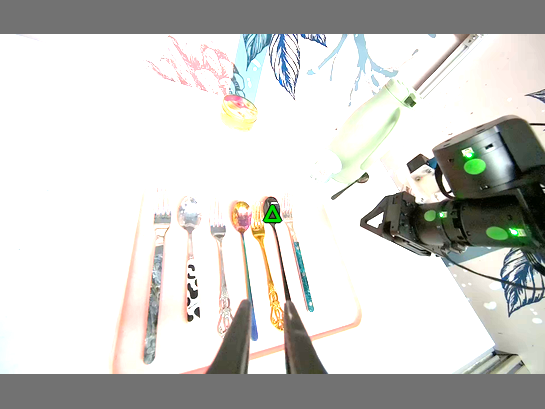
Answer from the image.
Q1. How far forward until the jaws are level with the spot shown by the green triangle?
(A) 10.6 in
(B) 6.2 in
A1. A

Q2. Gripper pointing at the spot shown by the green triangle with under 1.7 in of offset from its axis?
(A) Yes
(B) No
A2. B

